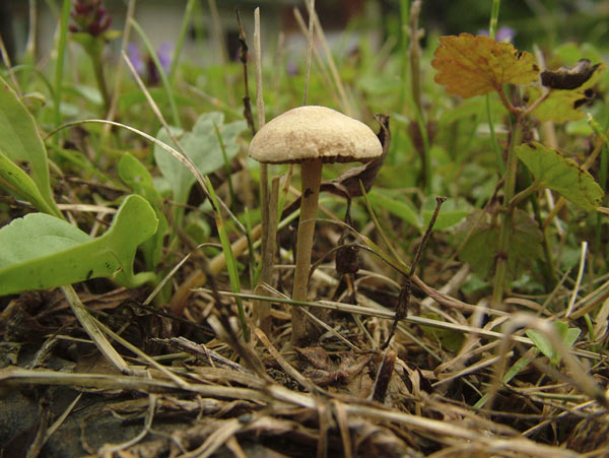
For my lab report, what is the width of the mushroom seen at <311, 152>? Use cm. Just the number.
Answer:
2.7
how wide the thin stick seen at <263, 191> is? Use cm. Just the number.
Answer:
0.2
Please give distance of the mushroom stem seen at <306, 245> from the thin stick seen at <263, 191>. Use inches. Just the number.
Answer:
0.9
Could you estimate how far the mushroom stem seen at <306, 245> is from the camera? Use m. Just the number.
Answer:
0.156
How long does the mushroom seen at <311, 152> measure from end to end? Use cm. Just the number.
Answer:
4.9
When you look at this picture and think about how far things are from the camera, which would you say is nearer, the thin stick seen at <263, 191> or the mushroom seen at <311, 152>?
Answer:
mushroom
